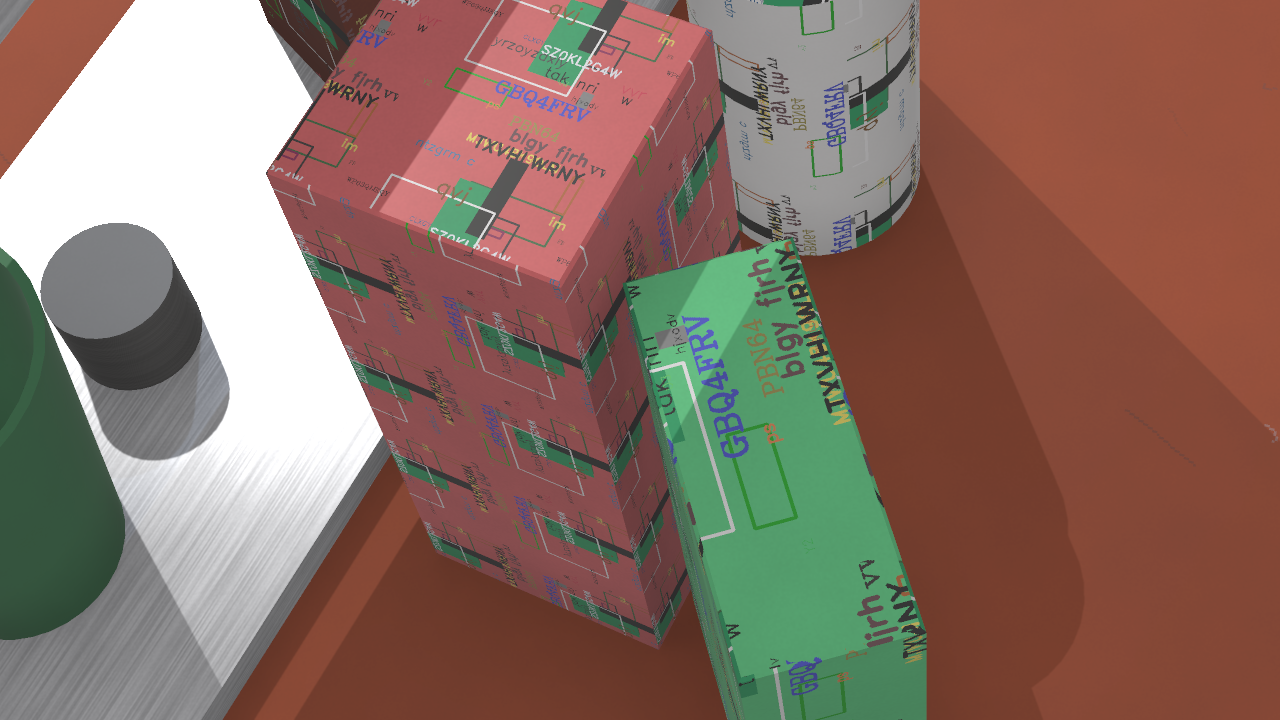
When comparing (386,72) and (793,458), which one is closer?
(793,458)

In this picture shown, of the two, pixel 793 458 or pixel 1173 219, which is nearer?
pixel 793 458

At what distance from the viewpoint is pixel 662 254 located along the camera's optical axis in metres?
0.522

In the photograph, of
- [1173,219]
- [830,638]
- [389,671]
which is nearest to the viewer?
[830,638]

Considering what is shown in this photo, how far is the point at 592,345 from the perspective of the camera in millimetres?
501

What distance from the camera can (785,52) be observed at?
605 mm

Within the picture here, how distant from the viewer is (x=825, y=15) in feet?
1.942

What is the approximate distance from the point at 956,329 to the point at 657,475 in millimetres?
140

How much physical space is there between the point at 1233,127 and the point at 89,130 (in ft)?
1.172

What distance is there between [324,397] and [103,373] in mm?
66

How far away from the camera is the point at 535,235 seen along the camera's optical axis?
0.477 metres

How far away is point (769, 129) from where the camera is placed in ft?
2.095

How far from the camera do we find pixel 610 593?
62.1 centimetres

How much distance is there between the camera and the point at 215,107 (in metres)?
0.737

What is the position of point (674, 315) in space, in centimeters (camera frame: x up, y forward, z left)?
(0.9, 49.0, -0.7)

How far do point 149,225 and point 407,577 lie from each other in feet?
0.476

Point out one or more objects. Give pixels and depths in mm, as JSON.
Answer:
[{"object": "box", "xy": [514, 270], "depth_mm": 475}]

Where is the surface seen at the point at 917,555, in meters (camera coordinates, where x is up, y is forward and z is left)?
(-0.055, 0.649, -0.078)
